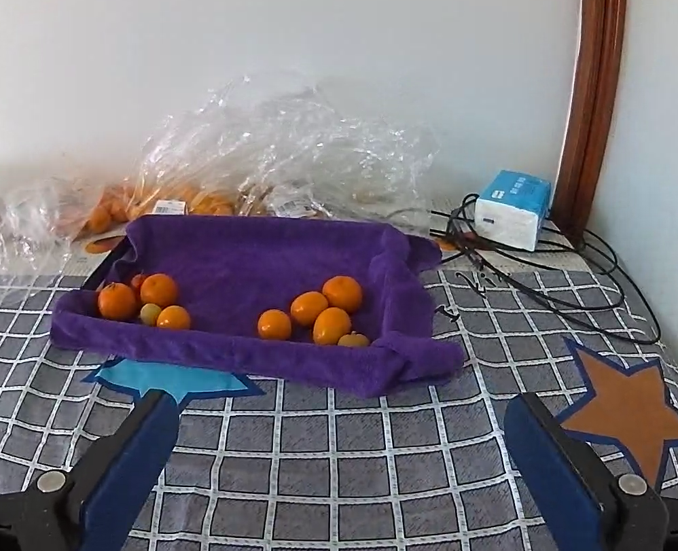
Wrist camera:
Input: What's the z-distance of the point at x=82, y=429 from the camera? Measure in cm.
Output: 28.7
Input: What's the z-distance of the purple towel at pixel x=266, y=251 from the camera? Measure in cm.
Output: 50.6
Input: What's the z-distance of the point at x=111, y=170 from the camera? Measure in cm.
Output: 62.1
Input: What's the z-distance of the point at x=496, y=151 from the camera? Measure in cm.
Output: 63.1
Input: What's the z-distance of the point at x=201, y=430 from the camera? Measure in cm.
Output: 30.7
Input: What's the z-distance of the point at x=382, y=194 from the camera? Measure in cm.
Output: 58.1
